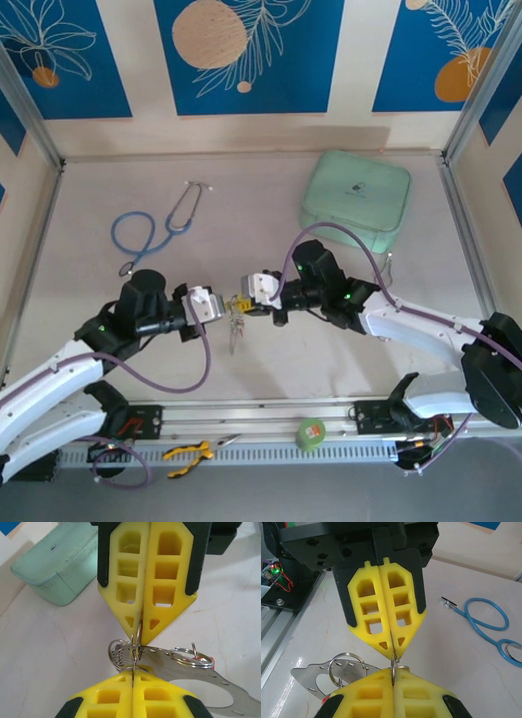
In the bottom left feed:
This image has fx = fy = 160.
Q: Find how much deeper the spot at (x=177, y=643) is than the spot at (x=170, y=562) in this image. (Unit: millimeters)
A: 194mm.
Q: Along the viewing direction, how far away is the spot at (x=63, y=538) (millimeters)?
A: 459mm.
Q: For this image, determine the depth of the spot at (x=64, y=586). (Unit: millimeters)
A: 394mm.
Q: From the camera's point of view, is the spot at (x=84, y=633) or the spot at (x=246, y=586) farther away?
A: The spot at (x=84, y=633).
